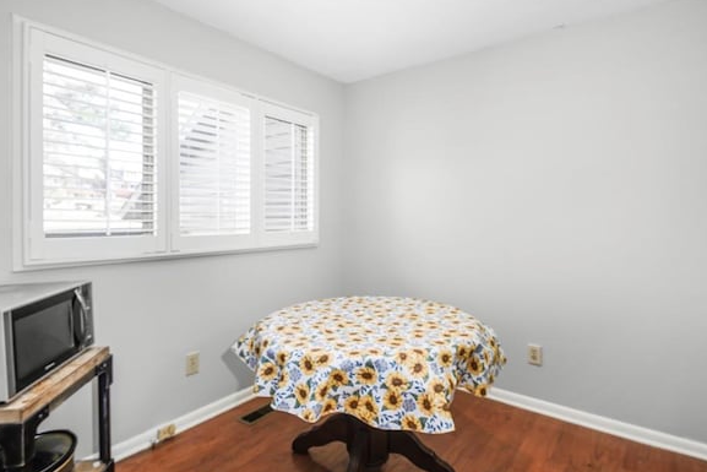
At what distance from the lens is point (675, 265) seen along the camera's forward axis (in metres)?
2.02

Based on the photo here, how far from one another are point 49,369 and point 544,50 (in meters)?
2.88

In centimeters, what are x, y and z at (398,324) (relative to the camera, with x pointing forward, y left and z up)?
(183, -21, -41)

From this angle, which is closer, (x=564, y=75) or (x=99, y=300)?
(x=99, y=300)

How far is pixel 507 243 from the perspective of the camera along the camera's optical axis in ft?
8.31

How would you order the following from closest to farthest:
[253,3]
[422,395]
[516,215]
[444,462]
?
[422,395]
[444,462]
[253,3]
[516,215]

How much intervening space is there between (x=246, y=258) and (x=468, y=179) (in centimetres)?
159

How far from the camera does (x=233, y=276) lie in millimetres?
2503

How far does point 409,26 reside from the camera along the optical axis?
2314 mm

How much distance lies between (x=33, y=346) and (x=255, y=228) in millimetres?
1477

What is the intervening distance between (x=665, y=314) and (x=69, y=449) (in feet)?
9.08

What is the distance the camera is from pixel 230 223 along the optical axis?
246 centimetres

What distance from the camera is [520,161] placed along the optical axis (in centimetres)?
247

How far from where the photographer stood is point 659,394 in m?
2.07

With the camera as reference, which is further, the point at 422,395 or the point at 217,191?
the point at 217,191

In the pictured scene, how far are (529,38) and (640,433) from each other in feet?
7.75

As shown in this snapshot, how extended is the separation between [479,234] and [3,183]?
8.23 feet

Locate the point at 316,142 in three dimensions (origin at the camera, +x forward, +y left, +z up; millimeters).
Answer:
(3086, 291, 736)

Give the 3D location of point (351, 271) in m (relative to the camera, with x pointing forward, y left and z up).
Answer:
(3.34, 0.02, -0.30)

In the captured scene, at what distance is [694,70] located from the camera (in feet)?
6.38

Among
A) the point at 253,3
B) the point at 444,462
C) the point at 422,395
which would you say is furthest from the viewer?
the point at 253,3

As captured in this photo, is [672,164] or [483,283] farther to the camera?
[483,283]

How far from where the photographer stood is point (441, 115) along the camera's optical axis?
9.18 ft
